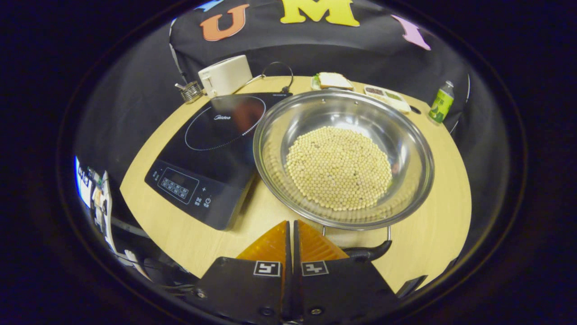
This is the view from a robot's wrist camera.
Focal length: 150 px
Could you estimate how far the point at [204, 107] is from the camera? Report lengths in millimetres. Roughly is fine. Say it as you would aloud.
Answer:
three hundred thirty millimetres
Which is nearest the camera out of the point at [276, 132] and the point at [380, 213]?
Answer:
the point at [380, 213]
Which one is more distant from the lens: the point at [180, 91] or the point at [168, 200]?
Answer:
the point at [180, 91]
What's the camera depth reading for the point at [206, 87]? Report lengths in millimetres. Roughly is fine. Say it as you would aloud.
Answer:
three hundred ninety-three millimetres
The point at [167, 193] — depth? Report lengths in millimetres. Roughly is fine. Say it as you would aloud.
Answer:
one hundred eighty millimetres
Between the point at [380, 213] and the point at [167, 193], how far is it? Report lengths in millimetres. Roughly is fine. Say it as you would aloud.
Answer:
three hundred thirty-three millimetres
